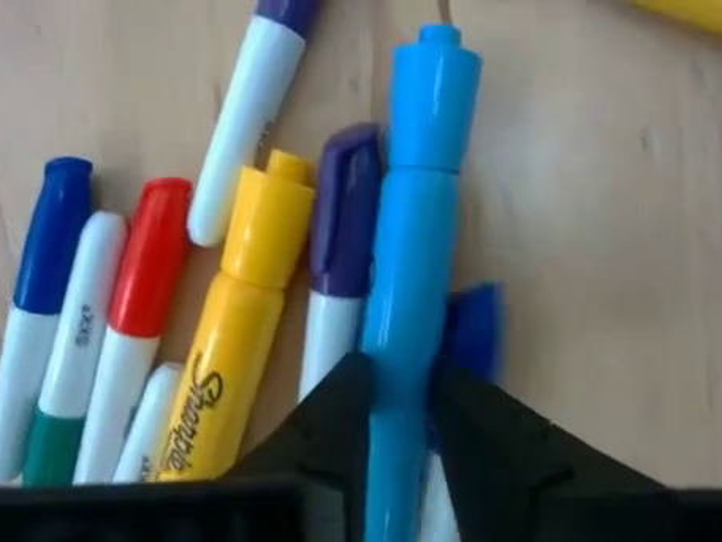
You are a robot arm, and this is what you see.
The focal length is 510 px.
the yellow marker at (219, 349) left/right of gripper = left
